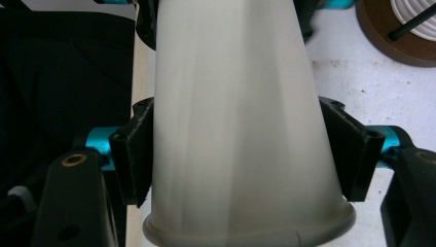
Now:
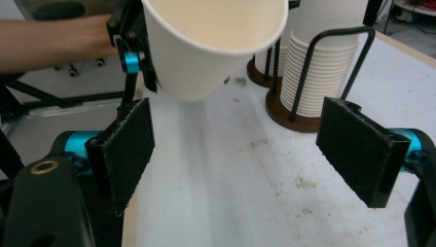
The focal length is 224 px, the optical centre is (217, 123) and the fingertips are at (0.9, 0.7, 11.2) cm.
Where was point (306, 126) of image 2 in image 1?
[410, 54]
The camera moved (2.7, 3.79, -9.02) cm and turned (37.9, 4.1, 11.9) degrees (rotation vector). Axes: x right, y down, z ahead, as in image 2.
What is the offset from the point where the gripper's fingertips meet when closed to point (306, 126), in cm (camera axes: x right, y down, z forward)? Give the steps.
Match in image 1: (410, 54)
Lens distortion: small
Corrected for the turn = (410, 54) rotated by (-37.9, -4.1, -11.9) degrees = (377, 171)
Parallax in x = 377 - 306 = 71 px
Pixels from centre = 377 - 217 = 160 px
Depth = (focal length * move right - pixels from centre * move ahead) / parallax = (224 * 2.7 - 160 * (-9.02)) / 71 = (604.8 - (-1443.2)) / 71 = 2048 / 71 = 28.8 cm
Right of the camera = (x - centre x) * depth / focal length = (306 - 217) * 28.8 / 224 = 11.4 cm
Down from the camera = (y - centre y) * depth / focal length = (126 - 123) * 28.8 / 224 = 0.4 cm
From the fingertips = (right, down, depth) - fingertips = (11.4, 0.4, 28.8) - (0.9, 0.7, 11.2) = (10.5, -0.3, 17.6) cm
Between the fingers? no
